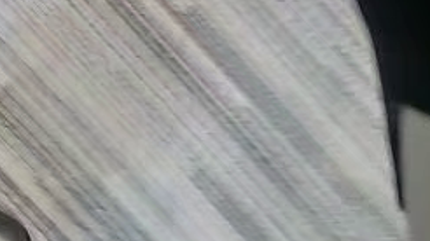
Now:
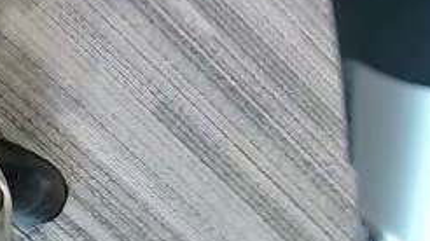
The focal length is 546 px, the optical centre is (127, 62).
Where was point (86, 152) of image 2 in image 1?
[127, 216]
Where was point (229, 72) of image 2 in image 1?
[262, 143]
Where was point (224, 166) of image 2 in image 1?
[259, 238]
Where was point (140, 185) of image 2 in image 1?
out of view
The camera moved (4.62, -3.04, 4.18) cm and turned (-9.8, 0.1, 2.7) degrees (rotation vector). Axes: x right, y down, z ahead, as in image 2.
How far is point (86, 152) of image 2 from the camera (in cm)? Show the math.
In image 1: (127, 216)
Lens distortion: small
Corrected for the turn = (127, 216) rotated by (9.8, -0.1, -2.7) degrees = (131, 119)
Parallax in x = 131 − 86 = 45 px
Pixels from centre = 131 − 127 = 4 px
Depth = (focal length × move right − pixels from centre × move ahead) ÷ parallax = (546 × 4.62 − 4 × 4.18) ÷ 45 = (2522.52 − 16.72) ÷ 45 = 2505.8 ÷ 45 = 55.7 cm
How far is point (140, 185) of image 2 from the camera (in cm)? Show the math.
In image 1: out of view, so can't triangulate
Estimated depth ≈ 56.8 cm
